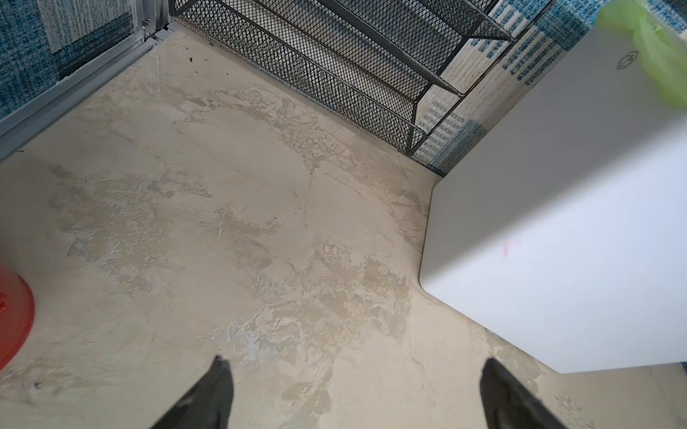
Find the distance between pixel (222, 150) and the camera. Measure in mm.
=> Pixel (222, 150) sits about 374 millimetres away.
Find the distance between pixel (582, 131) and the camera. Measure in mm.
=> Pixel (582, 131) sits about 245 millimetres away.
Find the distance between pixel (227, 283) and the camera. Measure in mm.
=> Pixel (227, 283) sits about 302 millimetres away.
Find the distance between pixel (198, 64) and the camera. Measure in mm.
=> Pixel (198, 64) sits about 428 millimetres away.
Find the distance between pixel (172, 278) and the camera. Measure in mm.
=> Pixel (172, 278) sits about 284 millimetres away.
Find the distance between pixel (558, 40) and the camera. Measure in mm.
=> Pixel (558, 40) sits about 379 millimetres away.
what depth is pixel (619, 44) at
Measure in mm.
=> About 248 millimetres.
